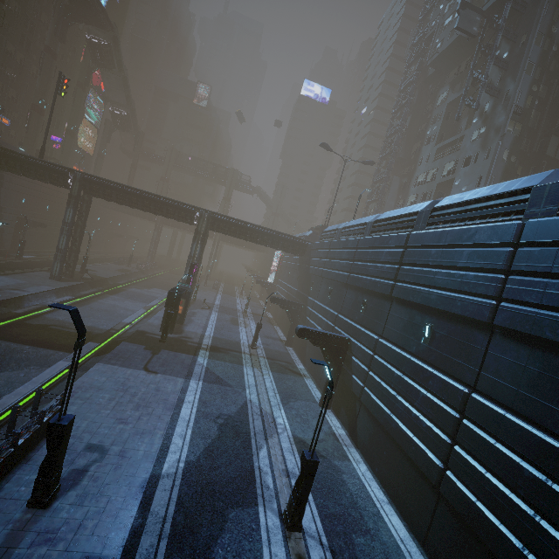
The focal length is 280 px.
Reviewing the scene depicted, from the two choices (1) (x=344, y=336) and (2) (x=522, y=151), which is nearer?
(1) (x=344, y=336)

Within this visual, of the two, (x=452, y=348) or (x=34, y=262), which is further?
(x=34, y=262)

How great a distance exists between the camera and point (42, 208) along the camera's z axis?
44906 mm

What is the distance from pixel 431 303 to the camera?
1224 cm

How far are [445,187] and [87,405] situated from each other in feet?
140

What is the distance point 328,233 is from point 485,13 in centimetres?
3126

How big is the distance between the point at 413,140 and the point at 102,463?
52.3 meters

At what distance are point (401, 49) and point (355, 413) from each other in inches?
3170

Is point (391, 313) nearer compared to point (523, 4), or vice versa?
point (391, 313)

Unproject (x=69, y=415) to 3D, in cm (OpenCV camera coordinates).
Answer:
(-608, 393, 809)

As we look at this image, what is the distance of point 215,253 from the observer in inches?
2650

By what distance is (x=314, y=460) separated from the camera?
359 inches

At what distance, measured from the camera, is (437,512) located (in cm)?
971

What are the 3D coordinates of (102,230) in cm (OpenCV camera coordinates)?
(-4216, -1176, 6662)

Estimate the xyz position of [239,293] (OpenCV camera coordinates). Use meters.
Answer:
(-8.54, 3.10, 60.09)

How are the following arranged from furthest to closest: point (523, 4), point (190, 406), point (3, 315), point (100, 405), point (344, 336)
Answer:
point (523, 4)
point (3, 315)
point (344, 336)
point (190, 406)
point (100, 405)

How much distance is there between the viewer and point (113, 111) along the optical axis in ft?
199

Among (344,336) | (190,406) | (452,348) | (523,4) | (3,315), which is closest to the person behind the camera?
(452,348)

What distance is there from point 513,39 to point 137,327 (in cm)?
4861

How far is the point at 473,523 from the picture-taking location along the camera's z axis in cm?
829

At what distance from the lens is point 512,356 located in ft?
28.4

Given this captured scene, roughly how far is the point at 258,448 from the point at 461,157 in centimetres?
3777

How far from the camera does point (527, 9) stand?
29.6 meters
